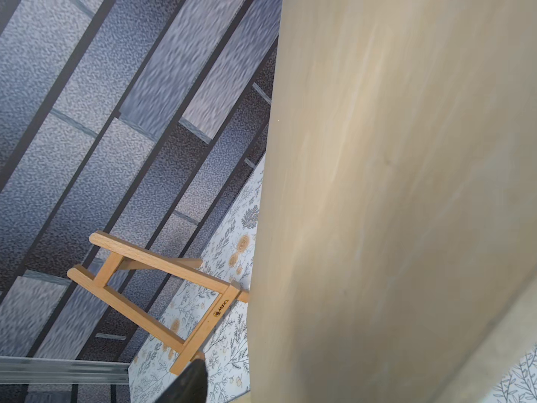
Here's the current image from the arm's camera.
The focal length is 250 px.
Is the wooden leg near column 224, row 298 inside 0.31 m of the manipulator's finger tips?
No

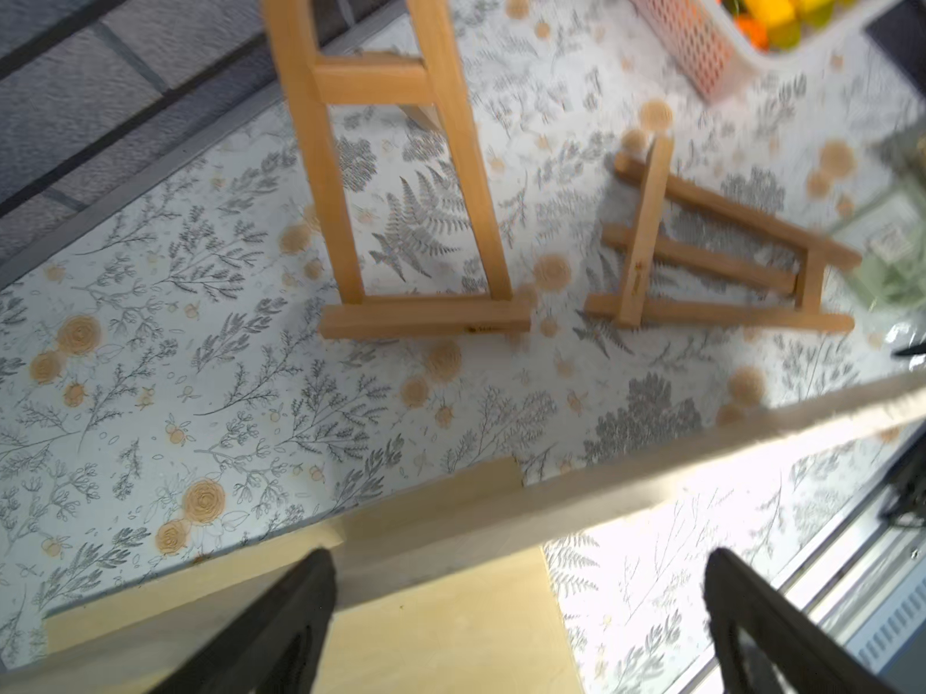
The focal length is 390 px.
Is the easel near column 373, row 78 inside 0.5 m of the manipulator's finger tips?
Yes

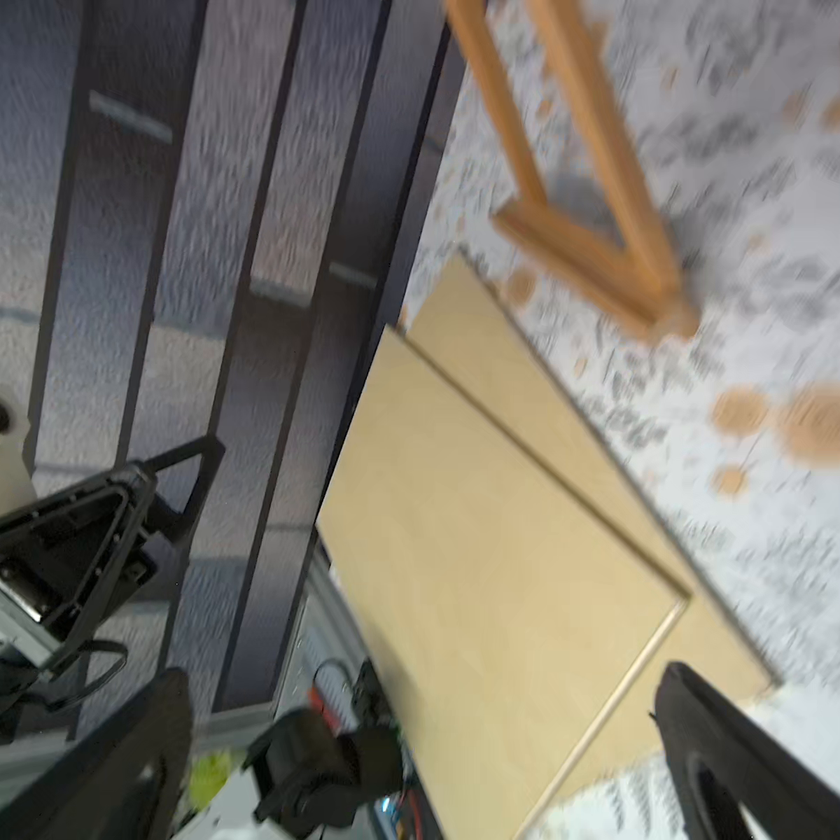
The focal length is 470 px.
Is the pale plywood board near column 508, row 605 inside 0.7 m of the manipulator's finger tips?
Yes

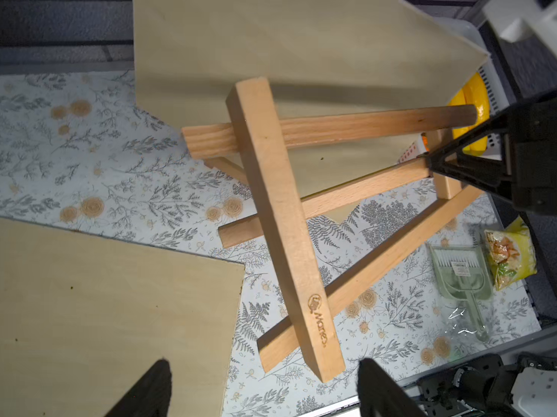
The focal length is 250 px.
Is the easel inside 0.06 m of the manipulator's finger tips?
No

